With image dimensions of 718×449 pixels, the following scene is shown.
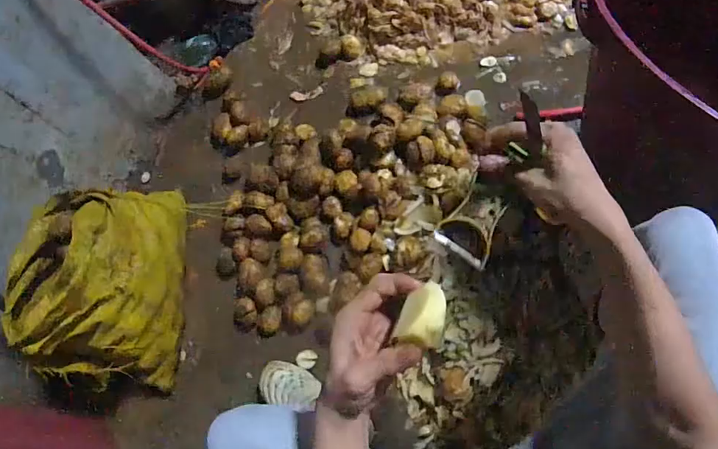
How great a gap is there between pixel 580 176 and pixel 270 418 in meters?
0.417

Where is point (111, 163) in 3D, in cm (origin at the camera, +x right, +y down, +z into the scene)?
(-80.3, -20.8, 129.9)

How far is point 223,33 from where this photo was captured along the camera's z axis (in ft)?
4.773

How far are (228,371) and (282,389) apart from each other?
216 millimetres

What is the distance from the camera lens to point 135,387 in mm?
1012

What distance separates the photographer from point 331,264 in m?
1.070

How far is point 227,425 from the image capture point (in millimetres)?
474

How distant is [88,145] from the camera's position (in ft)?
3.988

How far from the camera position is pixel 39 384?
2.719 ft

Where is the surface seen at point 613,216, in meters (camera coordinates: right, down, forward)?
(0.218, -0.010, 0.345)

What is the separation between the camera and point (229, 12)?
4.818 feet

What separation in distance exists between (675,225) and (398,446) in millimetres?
754

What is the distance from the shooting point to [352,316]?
15.20 inches

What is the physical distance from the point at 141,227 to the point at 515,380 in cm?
88.4

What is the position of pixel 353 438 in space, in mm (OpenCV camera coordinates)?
(-8, 195, 382)

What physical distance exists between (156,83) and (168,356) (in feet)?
2.888

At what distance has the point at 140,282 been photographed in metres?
0.926
